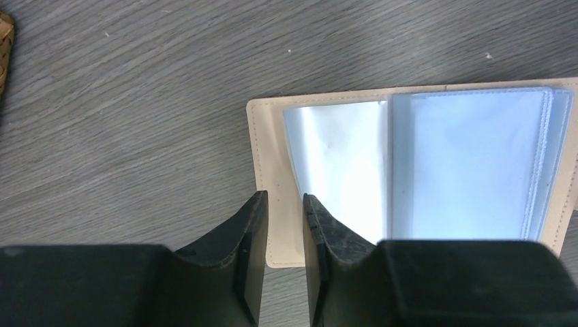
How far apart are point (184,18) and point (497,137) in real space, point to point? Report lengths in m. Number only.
0.166

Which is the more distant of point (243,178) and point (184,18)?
point (243,178)

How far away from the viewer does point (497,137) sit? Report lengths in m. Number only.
0.140

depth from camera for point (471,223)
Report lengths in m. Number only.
0.155

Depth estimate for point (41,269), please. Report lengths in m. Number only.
0.033

